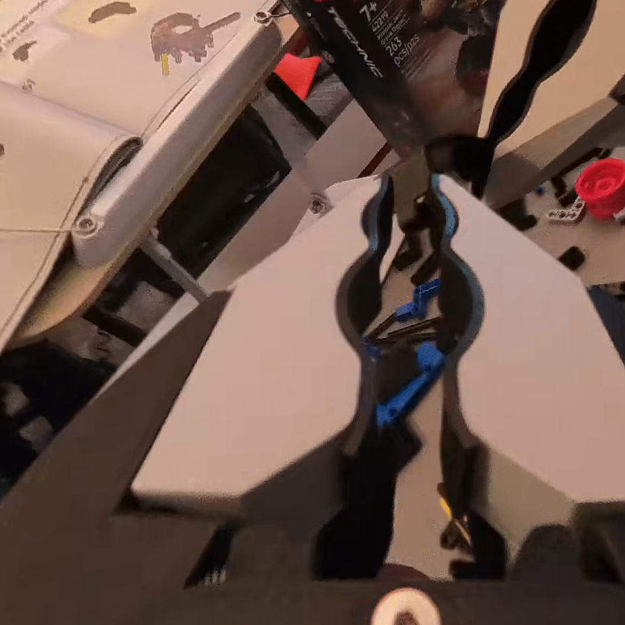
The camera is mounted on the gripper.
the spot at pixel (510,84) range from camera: 163 mm
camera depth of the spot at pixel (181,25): 395 mm
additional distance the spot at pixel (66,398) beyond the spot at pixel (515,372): 2155 mm
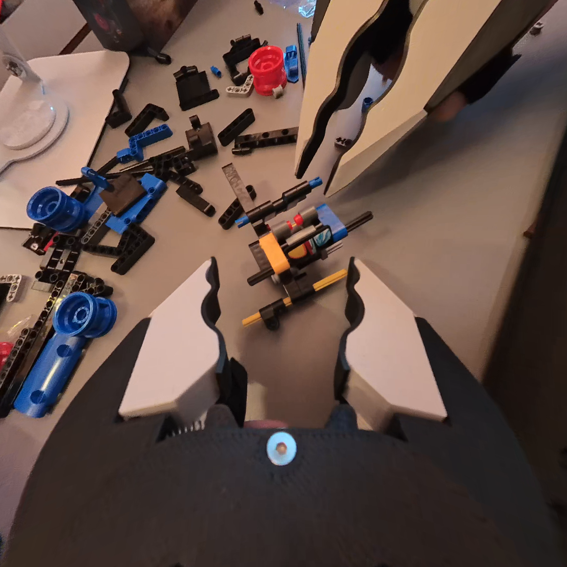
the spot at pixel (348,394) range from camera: 72 mm
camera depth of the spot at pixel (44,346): 176 mm
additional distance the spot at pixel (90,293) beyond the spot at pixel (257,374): 32 mm
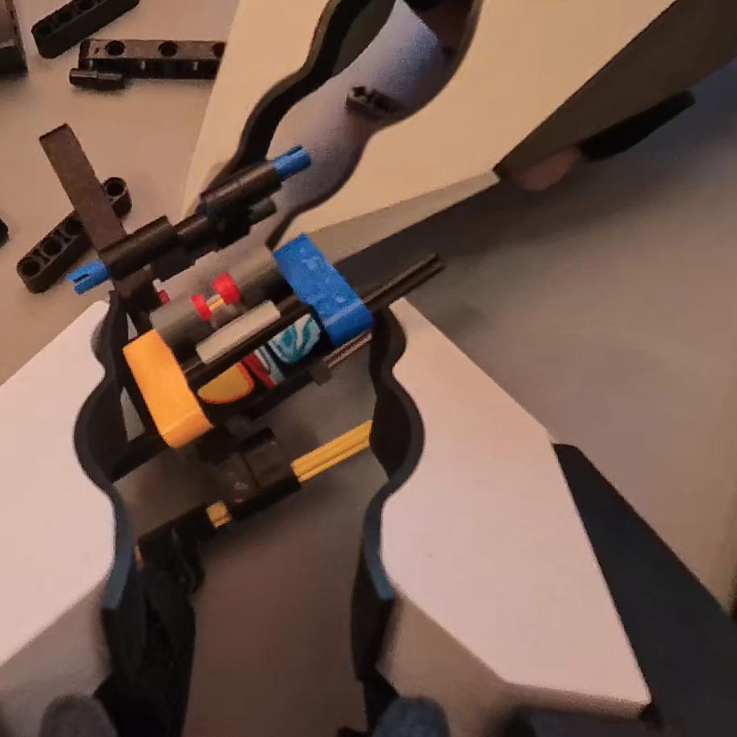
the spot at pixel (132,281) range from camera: 129 mm
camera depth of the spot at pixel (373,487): 161 mm
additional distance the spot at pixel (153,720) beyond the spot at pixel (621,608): 54 mm
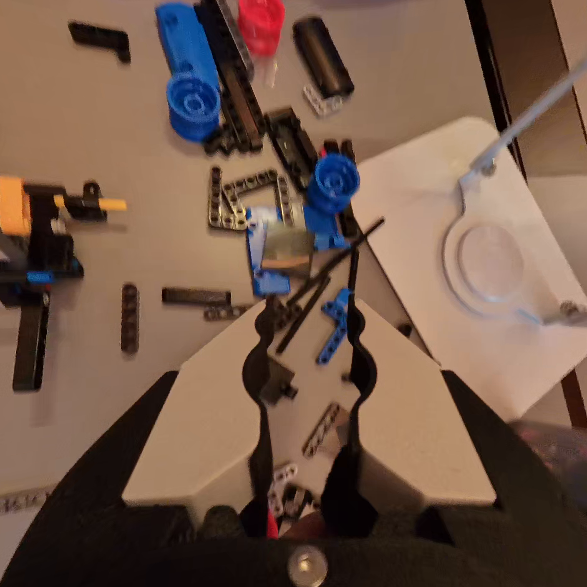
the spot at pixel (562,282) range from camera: 283 mm
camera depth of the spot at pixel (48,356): 184 mm
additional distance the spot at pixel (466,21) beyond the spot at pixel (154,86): 91 mm
